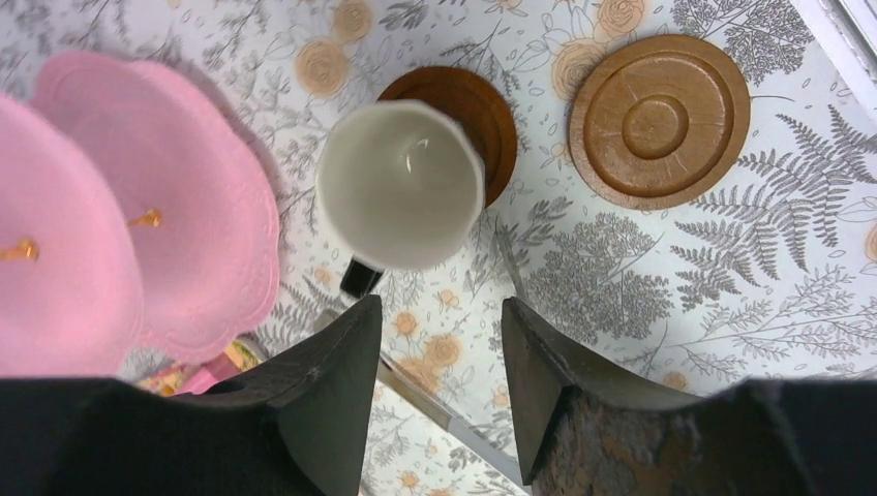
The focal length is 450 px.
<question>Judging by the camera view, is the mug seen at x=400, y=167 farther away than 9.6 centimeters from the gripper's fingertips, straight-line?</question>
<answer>Yes.</answer>
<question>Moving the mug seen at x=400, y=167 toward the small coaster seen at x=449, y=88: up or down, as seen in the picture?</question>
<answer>Up.</answer>
